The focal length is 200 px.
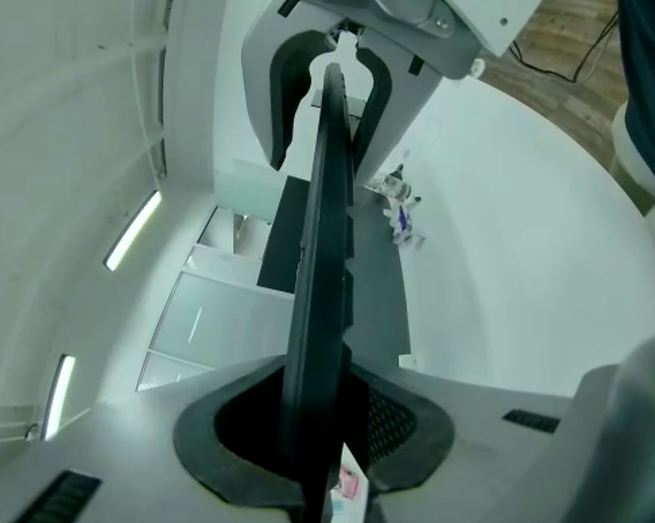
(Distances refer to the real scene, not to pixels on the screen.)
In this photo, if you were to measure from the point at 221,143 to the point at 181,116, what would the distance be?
0.800 m

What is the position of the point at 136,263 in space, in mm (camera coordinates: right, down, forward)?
(-2865, 40, 2329)

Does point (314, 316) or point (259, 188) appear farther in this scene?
point (259, 188)

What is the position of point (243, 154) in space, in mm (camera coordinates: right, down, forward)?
(-1318, -1726, 2856)

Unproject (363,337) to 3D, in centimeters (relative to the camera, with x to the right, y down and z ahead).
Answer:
(9.7, 20.3, 52.7)

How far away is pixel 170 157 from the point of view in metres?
2.817

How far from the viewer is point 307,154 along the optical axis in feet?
9.281

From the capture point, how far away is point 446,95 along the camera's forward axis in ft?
2.039

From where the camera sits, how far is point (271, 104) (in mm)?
105

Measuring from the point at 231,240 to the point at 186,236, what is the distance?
0.785 m

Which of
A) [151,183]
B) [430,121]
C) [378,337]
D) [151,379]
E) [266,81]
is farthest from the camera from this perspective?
[151,183]

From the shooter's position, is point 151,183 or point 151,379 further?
point 151,183

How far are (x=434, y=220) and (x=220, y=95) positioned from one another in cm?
314.9

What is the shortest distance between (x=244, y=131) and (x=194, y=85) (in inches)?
39.44

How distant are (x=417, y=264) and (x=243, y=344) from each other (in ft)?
8.421

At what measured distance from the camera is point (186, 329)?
7.441 feet

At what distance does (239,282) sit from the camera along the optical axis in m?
2.913

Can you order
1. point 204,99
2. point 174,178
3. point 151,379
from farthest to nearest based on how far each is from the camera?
point 174,178 → point 204,99 → point 151,379

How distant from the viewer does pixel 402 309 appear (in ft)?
2.083

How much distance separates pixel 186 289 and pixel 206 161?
2.204 m

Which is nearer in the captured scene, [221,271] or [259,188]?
[221,271]

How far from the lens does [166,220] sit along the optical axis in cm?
287.3

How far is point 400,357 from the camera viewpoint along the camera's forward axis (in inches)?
21.24
